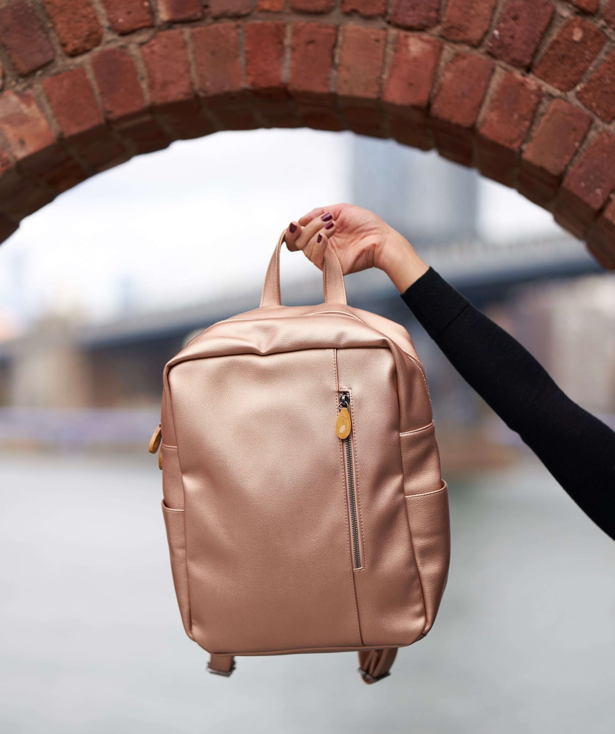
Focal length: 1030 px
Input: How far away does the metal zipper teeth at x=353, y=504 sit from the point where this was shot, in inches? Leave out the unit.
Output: 40.2
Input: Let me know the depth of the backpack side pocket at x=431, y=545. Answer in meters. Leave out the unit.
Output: 1.046
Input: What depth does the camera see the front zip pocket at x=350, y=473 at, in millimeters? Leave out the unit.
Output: 1025
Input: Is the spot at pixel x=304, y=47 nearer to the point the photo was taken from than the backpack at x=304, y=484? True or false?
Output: false
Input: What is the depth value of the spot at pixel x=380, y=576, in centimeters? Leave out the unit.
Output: 102.6
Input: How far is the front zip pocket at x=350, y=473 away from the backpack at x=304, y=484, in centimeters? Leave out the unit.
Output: 4.7
